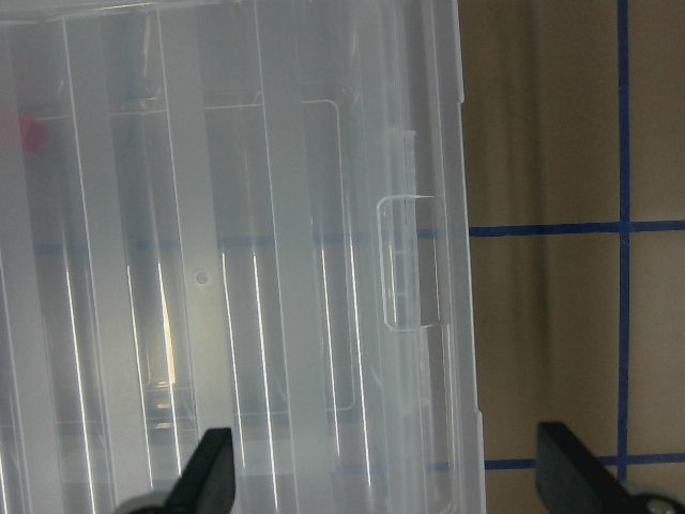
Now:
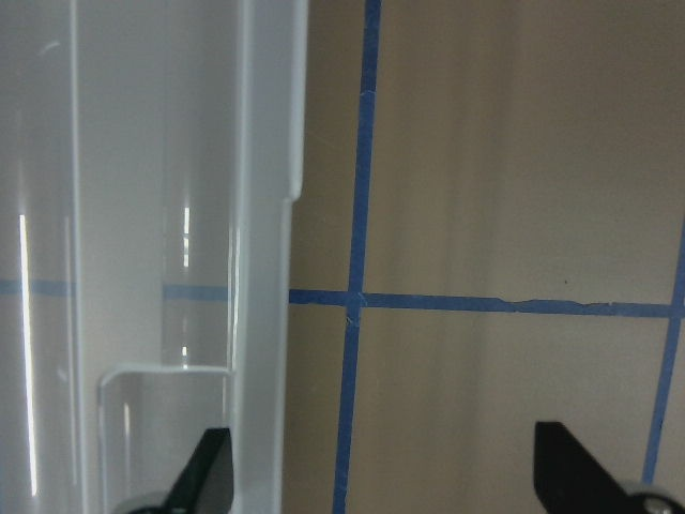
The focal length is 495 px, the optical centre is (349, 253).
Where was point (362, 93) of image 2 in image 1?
[620, 87]
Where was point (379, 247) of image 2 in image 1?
[639, 189]
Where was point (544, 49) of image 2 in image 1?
out of view
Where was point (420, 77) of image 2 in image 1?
[657, 73]
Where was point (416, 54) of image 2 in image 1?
[654, 58]
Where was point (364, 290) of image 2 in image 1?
[631, 220]
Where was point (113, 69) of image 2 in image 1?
[462, 91]
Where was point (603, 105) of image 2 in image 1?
out of view
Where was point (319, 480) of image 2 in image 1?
[608, 361]
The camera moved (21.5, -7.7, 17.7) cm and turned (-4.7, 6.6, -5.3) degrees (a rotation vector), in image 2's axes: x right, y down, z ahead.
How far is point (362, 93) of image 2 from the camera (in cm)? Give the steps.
Match in image 1: (620, 87)
Lens distortion: small
Without the rotation = (620, 87) rotated by (4.7, -6.6, 5.3) degrees = (572, 74)
Shift in x = 572 − 362 = 210 px
Pixels from centre = 572 − 349 = 223 px
Depth = (focal length × move right − pixels from centre × move ahead) ÷ shift = (495 × 21.5 − 223 × 17.7) ÷ 210 = (10642.5 − 3947.1) ÷ 210 = 6695.4 ÷ 210 = 31.9 cm
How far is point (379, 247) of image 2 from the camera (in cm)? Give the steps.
Match in image 1: (639, 189)
Lens distortion: small
Without the rotation = (639, 189) rotated by (4.7, -6.6, 5.3) degrees = (576, 176)
Shift in x = 576 − 379 = 197 px
Pixels from centre = 576 − 349 = 227 px
Depth = (focal length × move right − pixels from centre × move ahead) ÷ shift = (495 × 21.5 − 227 × 17.7) ÷ 197 = (10642.5 − 4017.9) ÷ 197 = 6624.6 ÷ 197 = 33.6 cm
